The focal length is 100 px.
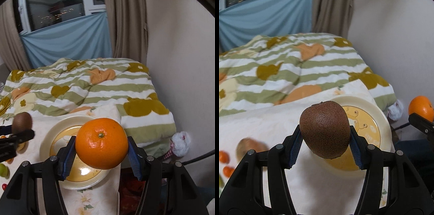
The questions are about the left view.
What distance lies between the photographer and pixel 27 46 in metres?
0.988

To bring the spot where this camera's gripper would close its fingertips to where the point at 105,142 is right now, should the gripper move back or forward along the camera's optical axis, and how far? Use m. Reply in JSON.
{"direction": "back", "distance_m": 0.038}

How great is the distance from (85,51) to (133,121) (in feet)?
4.138

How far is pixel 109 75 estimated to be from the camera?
798mm

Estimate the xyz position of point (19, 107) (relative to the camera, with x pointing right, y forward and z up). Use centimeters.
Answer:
(-74.8, 61.9, 1.0)

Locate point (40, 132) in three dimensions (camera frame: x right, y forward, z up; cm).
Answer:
(-22.6, 28.3, -8.5)

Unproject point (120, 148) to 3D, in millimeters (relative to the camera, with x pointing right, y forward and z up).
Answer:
(12, 91, -38)

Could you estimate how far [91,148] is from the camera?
0.088 m

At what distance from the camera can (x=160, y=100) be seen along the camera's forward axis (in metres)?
0.885

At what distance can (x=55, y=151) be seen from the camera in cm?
23.4

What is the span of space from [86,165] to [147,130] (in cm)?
29.4

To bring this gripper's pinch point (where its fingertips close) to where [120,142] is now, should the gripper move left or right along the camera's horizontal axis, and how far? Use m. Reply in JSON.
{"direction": "right", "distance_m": 0.020}

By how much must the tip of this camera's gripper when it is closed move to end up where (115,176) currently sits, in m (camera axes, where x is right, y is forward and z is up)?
(0.027, 0.061, -0.108)

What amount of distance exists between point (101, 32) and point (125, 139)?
141.9 centimetres

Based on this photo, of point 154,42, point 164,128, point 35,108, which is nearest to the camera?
point 164,128

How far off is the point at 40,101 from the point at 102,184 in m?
0.744

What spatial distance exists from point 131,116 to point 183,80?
18.03 inches

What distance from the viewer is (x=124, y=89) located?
2.257ft

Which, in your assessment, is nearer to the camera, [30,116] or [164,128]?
[30,116]

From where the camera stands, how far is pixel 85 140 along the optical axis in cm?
9.3

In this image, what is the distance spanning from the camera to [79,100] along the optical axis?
2.027 feet

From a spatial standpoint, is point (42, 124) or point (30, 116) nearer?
point (30, 116)

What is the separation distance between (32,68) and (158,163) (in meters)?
1.915

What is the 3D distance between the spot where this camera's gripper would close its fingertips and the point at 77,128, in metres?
0.177

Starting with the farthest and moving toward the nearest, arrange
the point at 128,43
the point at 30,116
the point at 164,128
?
the point at 128,43 > the point at 164,128 > the point at 30,116

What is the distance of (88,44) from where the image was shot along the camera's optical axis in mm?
1188
